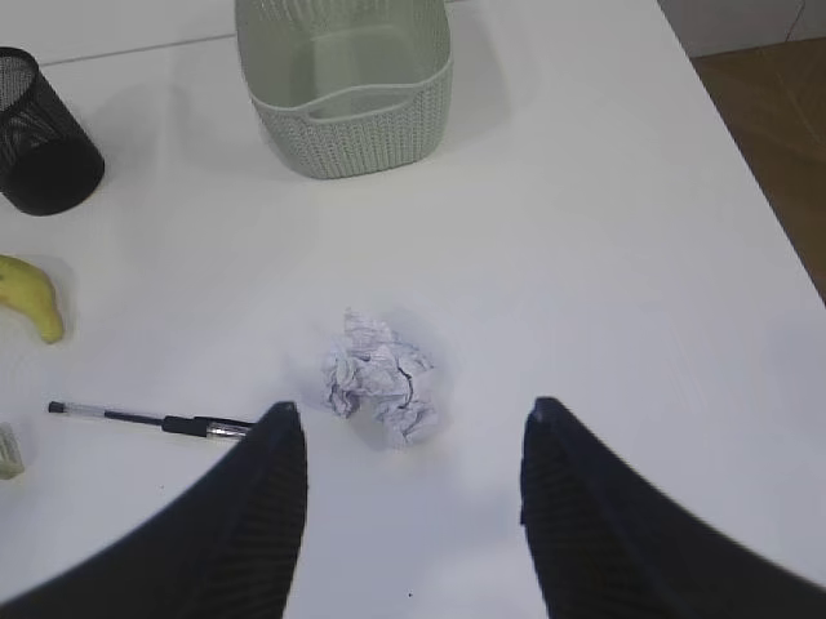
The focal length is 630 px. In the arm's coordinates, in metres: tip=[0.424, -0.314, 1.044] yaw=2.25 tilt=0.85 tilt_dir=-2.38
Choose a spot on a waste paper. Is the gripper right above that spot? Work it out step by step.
Waste paper: pixel (377, 374)
Going straight down, the gripper lands at: (443, 519)
Gap right in the image ≈ -0.036 m
Gap up in the image ≈ 0.079 m
Image right, in the arm's axes = (cos(yaw), sin(yaw)) = (cos(2.25), sin(2.25)) = (-0.628, 0.778)
Image up, in the arm's axes = (-sin(yaw), cos(yaw)) = (-0.778, -0.628)
Move = gap right × image right + gap up × image up = -0.036 × (-0.628, 0.778) + 0.079 × (-0.778, -0.628) = (-0.039, -0.078) m
Goal = tip + move = (0.424, -0.314) + (-0.039, -0.078) = (0.385, -0.392) m
Length of the move = √((-0.039)² + (-0.078)²) = 0.087 m
Lined up (within 0.02 m)? 0.087 ≥ 0.02, so no
